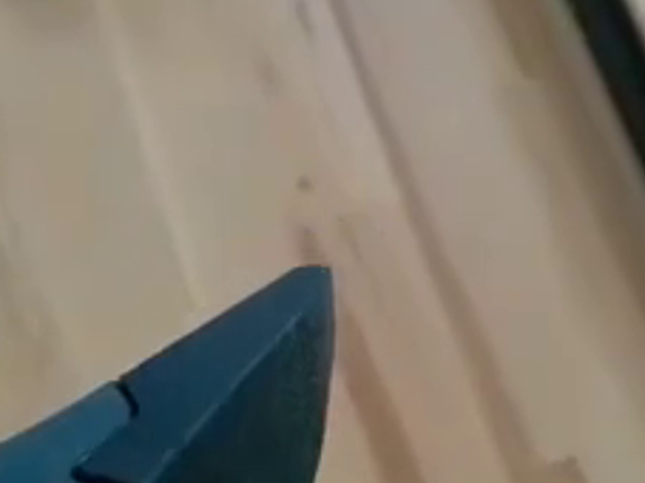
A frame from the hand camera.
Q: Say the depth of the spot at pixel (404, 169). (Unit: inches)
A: 14.6 inches
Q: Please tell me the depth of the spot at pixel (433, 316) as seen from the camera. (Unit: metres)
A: 0.360 metres
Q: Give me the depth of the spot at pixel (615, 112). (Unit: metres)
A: 0.372 metres
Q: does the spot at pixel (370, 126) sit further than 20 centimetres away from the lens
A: Yes
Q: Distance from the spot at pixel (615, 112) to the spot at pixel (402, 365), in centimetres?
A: 13.6 centimetres
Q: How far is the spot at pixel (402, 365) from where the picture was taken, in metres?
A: 0.357 metres
